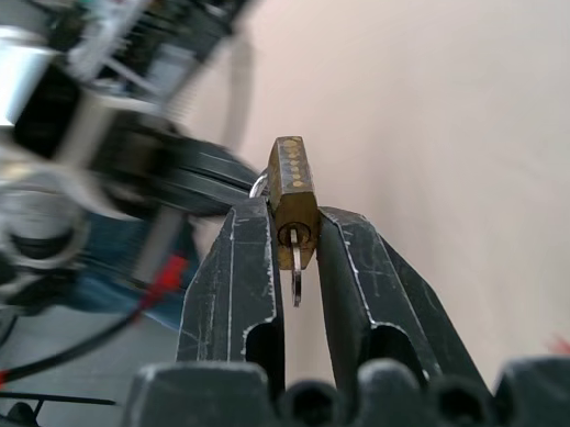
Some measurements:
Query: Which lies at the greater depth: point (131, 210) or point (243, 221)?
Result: Point (131, 210)
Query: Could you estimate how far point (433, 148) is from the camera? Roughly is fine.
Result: 26 cm
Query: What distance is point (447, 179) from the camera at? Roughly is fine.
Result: 25 cm
